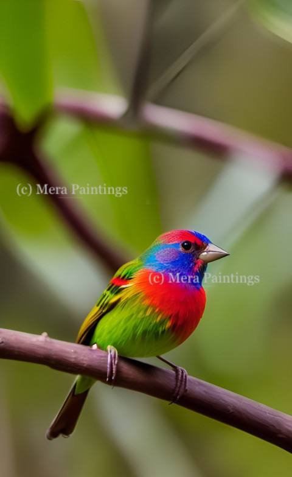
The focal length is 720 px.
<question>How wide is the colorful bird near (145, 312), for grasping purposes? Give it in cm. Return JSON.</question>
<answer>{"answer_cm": 4.5}</answer>
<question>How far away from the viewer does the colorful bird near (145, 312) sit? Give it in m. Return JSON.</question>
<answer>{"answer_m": 0.339}</answer>
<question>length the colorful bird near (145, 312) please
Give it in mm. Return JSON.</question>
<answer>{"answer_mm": 122}</answer>
